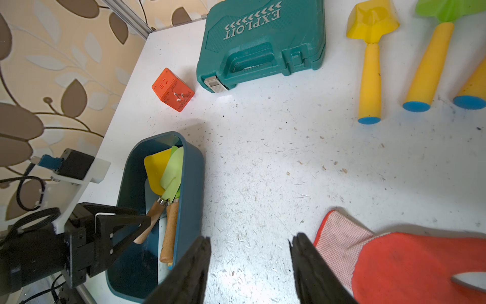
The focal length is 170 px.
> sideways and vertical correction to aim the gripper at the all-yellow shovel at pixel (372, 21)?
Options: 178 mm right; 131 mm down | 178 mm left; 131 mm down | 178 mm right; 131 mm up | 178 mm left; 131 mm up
178 mm right; 131 mm up
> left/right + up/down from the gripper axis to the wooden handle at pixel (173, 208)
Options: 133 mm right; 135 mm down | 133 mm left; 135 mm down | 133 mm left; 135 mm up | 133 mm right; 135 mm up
133 mm left; 135 mm down
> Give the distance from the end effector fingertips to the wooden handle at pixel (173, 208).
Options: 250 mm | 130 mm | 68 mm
250 mm
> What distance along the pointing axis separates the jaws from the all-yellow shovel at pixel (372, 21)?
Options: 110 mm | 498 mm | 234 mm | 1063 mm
234 mm
